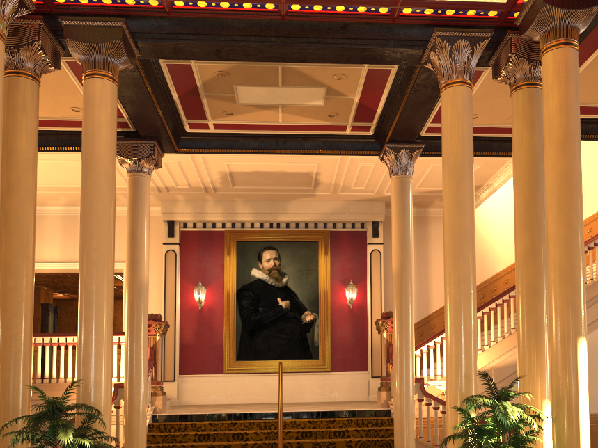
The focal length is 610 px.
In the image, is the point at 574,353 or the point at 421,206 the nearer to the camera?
the point at 574,353

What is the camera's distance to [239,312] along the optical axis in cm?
1442

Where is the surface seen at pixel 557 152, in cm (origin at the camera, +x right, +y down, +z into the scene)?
(253, -70, 607)

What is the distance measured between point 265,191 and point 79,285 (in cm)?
787

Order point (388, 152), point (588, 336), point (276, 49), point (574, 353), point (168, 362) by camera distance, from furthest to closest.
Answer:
1. point (168, 362)
2. point (588, 336)
3. point (388, 152)
4. point (276, 49)
5. point (574, 353)

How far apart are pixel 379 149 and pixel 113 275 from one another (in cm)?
562

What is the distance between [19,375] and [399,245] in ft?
19.4

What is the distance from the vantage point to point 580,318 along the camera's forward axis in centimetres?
562

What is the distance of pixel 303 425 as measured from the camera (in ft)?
32.4

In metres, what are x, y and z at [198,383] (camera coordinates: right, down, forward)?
(-2.33, 3.73, 13.96)

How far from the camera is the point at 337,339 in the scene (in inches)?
564

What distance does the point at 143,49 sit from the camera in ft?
24.7

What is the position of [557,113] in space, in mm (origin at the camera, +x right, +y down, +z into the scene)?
(2535, -1076, 6158)

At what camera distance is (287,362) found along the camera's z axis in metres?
14.1

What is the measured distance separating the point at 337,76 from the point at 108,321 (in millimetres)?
4575

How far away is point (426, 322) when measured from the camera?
14703mm

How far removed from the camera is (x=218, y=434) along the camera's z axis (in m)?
9.54

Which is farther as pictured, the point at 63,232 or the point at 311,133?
the point at 63,232

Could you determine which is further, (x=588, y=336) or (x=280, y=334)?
(x=280, y=334)

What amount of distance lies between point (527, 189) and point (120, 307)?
15.9 metres

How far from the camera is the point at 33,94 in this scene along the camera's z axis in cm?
700

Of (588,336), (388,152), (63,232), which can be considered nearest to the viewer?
(388,152)

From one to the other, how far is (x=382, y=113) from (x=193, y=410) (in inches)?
245
